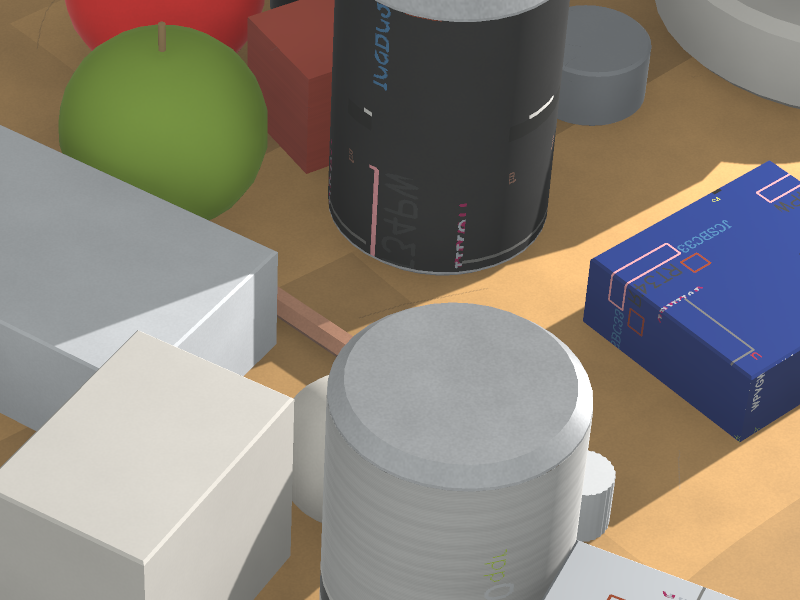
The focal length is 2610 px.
Find the distance between the cylinder located at (602, 66) and the camera.
1) 19.2 inches
2) 5.6 inches
3) 10.3 inches
4) 35.7 inches
4

Camera distance of point (552, 351)?
1) 16.5 inches
2) 25.7 inches
2

How far does the camera sit from the box located at (713, 300)?
1) 19.6 inches
2) 32.0 inches
3) 84.9 inches
4) 52.1 inches
2

I need to know which is nearer the camera, point (201, 572) or point (195, 3).
1) point (195, 3)
2) point (201, 572)
2

